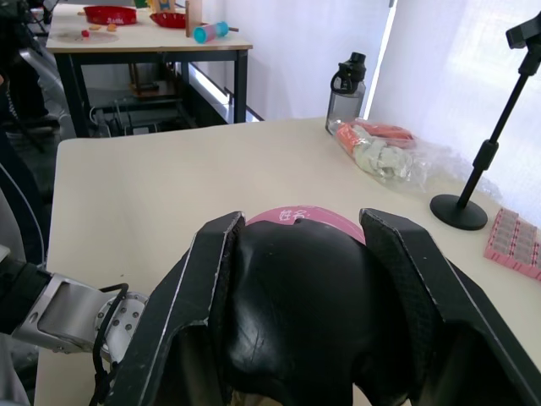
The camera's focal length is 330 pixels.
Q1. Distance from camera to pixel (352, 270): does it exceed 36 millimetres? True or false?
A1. True.

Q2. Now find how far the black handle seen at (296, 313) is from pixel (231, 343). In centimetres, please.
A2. About 1.4 centimetres.

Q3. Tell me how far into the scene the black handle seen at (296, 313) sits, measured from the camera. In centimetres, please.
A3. About 6.5 centimetres.

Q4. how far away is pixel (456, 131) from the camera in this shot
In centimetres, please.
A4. About 80.6 centimetres.

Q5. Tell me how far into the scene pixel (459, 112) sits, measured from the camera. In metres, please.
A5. About 0.792 metres.

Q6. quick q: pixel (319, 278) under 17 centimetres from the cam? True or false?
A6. True.

